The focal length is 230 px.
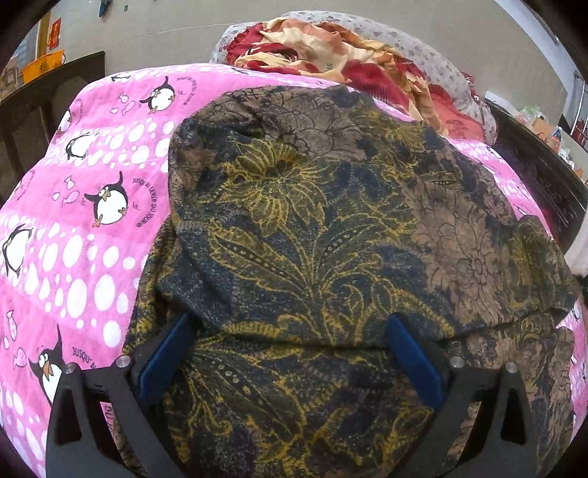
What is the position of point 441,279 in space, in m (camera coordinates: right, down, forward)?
(0.101, 0.022, 0.126)

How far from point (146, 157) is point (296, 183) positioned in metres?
0.140

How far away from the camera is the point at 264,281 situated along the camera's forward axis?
0.104m

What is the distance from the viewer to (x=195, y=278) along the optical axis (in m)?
0.096

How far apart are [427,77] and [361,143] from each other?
860 millimetres

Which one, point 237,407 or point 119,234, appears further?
point 119,234

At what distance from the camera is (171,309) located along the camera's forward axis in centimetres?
9.2

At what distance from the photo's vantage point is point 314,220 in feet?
0.469

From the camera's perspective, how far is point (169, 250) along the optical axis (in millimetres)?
104

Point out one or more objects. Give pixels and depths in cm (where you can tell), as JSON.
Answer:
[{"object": "dark floral garment", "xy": [312, 228], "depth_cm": 13.9}, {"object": "pink penguin blanket", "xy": [92, 191]}]

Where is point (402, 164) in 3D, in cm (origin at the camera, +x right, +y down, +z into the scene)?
(10.5, -7.7, 18.4)

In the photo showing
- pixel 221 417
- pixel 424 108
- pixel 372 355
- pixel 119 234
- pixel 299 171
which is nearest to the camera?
pixel 221 417

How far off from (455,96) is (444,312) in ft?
3.470

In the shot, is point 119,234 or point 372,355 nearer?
point 372,355

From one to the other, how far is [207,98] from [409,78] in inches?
28.83

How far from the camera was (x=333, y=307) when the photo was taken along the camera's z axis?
108 mm

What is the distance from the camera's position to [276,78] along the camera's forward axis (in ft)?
0.680

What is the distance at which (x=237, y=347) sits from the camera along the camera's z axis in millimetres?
90
